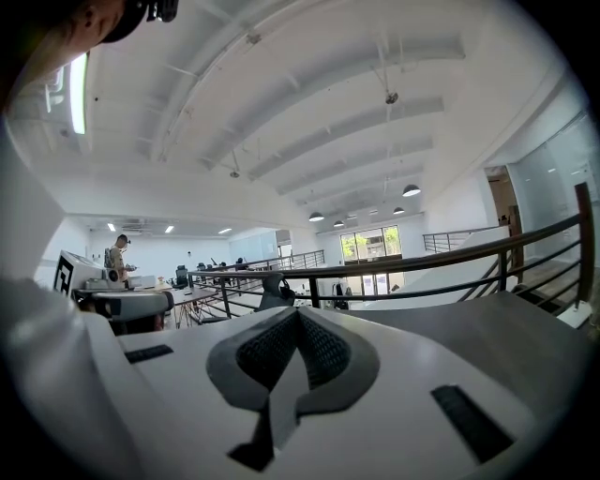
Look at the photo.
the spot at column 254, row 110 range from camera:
6.7 feet
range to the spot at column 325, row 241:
23.8 feet
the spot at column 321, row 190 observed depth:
19.6 feet
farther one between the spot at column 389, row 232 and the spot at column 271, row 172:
the spot at column 389, row 232
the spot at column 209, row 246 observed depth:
21.1 feet
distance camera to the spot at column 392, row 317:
2.1 feet
